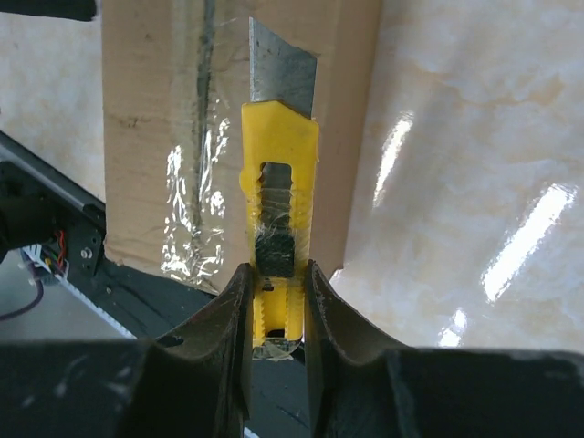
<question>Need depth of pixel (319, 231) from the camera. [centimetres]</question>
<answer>about 23.5 cm</answer>
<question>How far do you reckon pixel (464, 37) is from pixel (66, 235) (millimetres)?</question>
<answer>about 477 mm</answer>
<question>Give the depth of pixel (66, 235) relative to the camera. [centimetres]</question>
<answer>about 45.0 cm</answer>
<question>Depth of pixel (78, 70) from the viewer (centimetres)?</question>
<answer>about 39.5 cm</answer>
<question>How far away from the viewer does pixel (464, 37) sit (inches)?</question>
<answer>about 9.7 in</answer>
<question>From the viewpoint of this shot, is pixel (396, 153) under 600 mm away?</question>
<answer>yep</answer>
